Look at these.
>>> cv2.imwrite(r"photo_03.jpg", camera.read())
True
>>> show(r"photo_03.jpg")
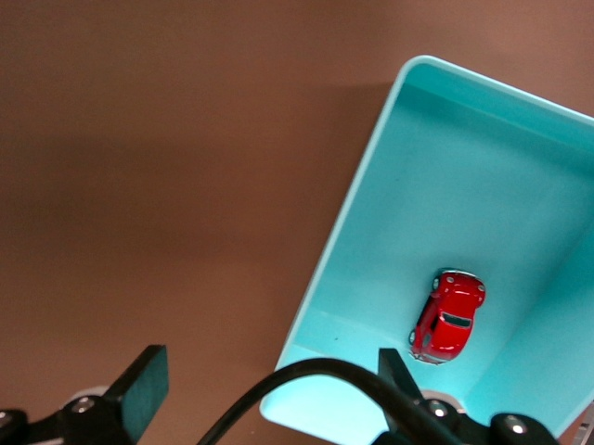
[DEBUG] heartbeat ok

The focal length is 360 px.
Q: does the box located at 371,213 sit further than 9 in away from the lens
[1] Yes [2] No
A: [1]
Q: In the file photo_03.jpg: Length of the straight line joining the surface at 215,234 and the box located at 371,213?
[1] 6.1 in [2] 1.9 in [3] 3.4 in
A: [1]
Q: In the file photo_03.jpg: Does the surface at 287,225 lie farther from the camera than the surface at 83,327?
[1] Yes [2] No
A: [2]
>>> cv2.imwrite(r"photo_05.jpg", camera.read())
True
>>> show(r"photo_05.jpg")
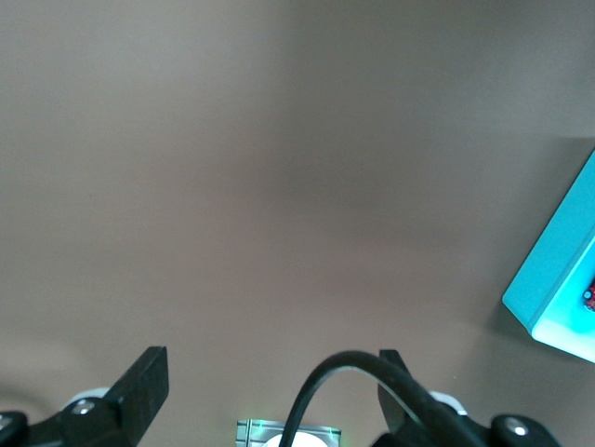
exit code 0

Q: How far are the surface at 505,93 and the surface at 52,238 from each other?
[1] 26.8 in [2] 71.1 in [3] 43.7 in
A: [1]
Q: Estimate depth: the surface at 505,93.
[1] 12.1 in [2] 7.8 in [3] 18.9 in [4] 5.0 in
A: [3]
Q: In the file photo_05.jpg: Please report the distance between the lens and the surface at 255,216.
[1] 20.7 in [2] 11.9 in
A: [1]
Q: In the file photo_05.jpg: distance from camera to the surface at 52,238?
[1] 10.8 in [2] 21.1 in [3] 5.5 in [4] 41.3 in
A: [2]
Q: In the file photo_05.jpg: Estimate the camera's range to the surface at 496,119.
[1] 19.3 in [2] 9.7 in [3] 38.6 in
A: [1]
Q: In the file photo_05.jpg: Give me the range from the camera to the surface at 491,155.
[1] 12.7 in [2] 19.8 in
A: [2]
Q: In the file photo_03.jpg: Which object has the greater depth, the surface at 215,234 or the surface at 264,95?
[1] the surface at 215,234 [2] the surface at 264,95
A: [1]
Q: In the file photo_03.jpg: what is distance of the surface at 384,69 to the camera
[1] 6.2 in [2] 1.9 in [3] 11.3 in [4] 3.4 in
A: [3]
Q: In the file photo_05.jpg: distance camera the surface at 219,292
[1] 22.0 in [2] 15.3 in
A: [1]
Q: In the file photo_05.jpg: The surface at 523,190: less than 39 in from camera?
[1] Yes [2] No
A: [1]
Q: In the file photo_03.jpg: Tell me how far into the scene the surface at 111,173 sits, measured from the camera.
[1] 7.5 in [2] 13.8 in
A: [2]
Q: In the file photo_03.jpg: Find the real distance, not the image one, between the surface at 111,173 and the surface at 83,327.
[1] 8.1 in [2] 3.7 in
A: [1]
